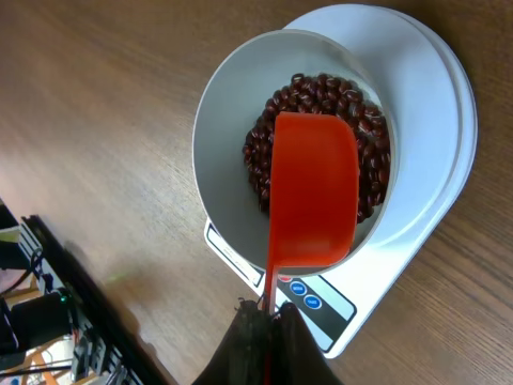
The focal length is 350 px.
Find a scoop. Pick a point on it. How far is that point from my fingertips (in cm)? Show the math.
Where the fingertips would meet: at (274, 319), depth ≈ 9.5 cm
Scoop: at (314, 160), depth ≈ 10.0 cm
Forward = object depth - fingertip depth = 10.0 - 9.5 = 0.5 cm
Right of the fingertips ≈ 1.2 cm
Down from the fingertips ≈ -4.4 cm
Total distance = √(forward² + right² + down²) = √(0.5² + 1.2² + (-4.4)²) = 4.6 cm
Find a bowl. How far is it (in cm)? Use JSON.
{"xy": [285, 52], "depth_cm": 18.0}
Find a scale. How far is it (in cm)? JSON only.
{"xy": [409, 60], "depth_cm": 17.2}
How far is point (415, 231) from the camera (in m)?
0.192
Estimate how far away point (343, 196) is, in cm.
10.0
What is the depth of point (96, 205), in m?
0.460
